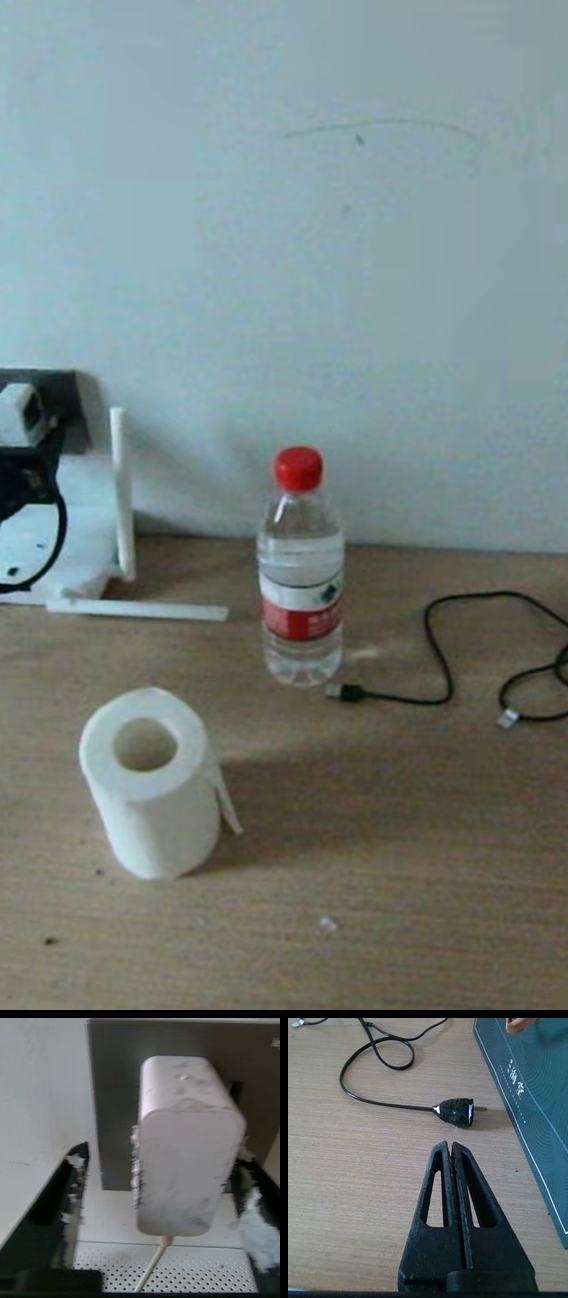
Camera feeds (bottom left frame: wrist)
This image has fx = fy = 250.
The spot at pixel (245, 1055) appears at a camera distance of 0.10 m.
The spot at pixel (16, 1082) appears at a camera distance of 0.12 m.
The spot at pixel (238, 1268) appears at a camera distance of 0.17 m.
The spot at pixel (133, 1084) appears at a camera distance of 0.10 m.
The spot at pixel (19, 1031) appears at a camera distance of 0.10 m.
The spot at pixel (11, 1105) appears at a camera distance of 0.13 m.
